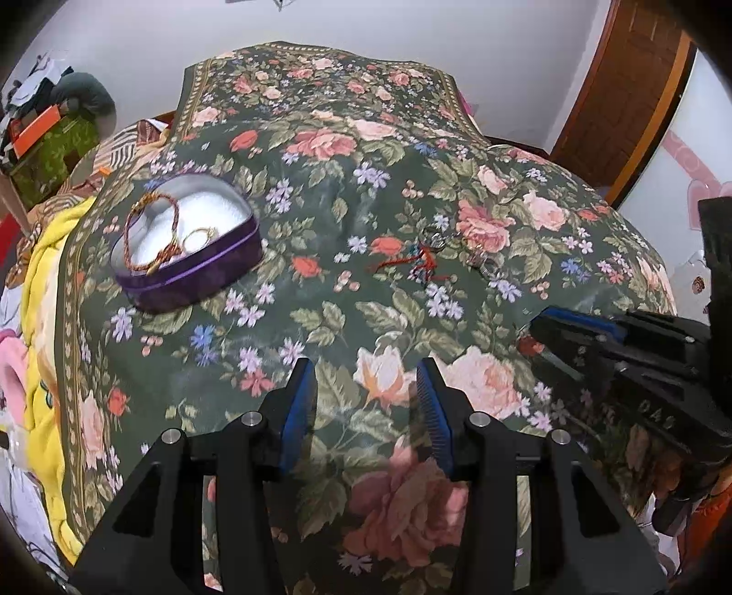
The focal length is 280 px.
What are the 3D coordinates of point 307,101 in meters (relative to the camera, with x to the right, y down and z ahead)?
(-0.119, -0.384, 0.455)

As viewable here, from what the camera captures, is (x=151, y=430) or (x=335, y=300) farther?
(x=335, y=300)

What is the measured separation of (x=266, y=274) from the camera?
16.4 cm

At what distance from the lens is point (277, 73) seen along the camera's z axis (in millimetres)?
484

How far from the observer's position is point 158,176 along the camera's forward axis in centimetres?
19.8

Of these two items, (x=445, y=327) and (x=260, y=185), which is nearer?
(x=445, y=327)

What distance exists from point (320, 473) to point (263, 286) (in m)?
0.109

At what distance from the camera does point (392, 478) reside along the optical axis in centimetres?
10.7

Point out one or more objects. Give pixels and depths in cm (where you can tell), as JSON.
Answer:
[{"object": "floral bedspread", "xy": [366, 192], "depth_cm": 20.9}, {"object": "purple heart-shaped tin", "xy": [182, 247], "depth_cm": 14.1}, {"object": "braided cord bracelet", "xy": [155, 228]}]

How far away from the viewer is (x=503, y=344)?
165 mm

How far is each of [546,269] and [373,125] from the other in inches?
9.06

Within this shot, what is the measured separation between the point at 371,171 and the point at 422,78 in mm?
661

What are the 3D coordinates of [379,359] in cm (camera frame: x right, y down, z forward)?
(0.6, 3.4, 14.6)

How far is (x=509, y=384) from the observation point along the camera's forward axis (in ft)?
0.480

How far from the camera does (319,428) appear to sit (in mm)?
119

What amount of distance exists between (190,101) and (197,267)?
1.725 feet

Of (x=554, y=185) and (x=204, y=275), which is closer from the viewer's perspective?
(x=204, y=275)

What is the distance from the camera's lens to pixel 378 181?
21.2 centimetres
